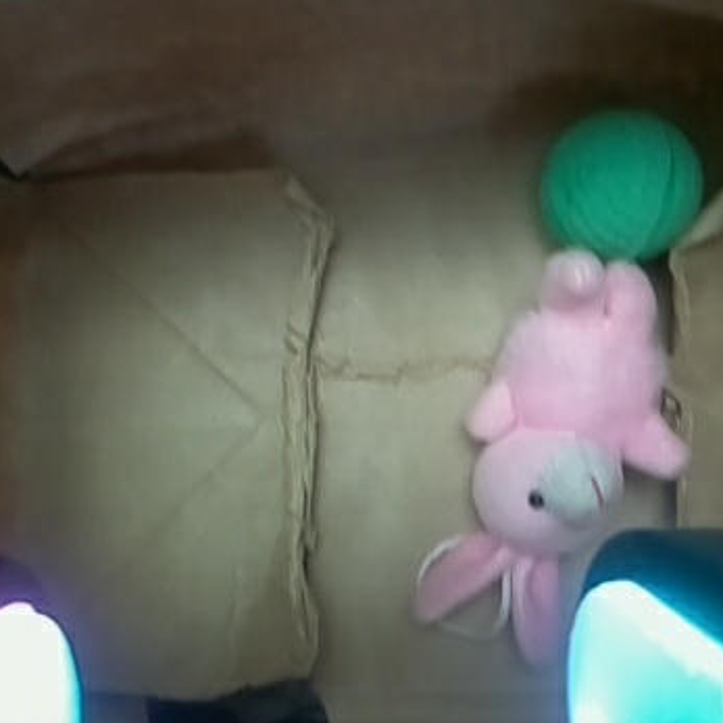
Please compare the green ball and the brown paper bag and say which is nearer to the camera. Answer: green ball
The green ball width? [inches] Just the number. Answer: 1.5
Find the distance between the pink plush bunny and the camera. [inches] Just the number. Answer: 6.4
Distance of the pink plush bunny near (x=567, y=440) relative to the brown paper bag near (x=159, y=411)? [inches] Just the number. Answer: 4.4
